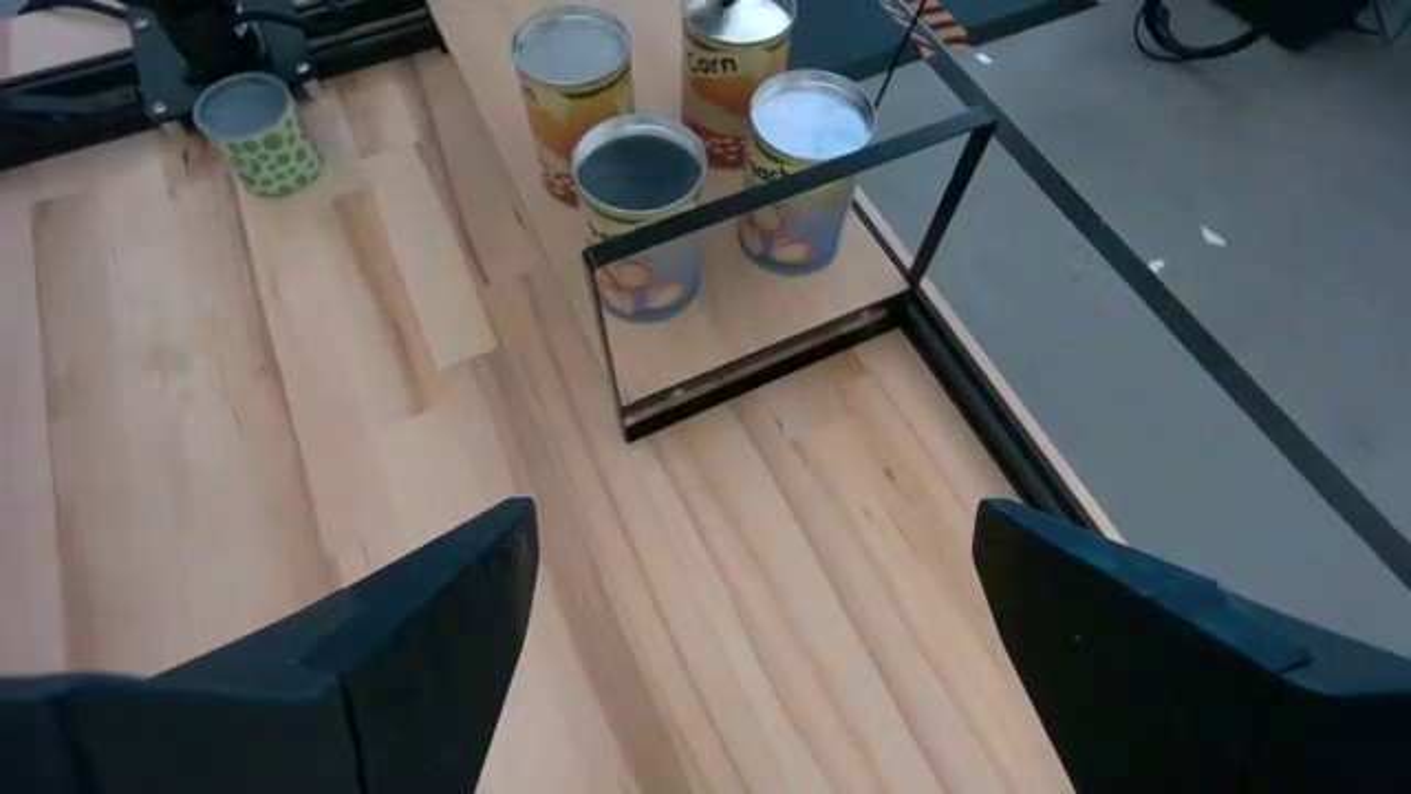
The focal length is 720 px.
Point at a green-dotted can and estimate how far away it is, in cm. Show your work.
Location: (248, 111)
Edges: (225, 153), (296, 117)
Span in the image = sqrt((296 - 225)^2 + (153 - 117)^2) = 80 px
Actual span ≈ 5.3 cm
Distance = focal length * actual span / span in the image = 720 * 5.3 / 80 = 47.7 cm
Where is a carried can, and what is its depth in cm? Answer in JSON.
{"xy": [810, 109], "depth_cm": 38.5}
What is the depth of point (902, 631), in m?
0.400
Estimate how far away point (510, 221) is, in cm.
52.3
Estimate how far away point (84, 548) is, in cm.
41.0
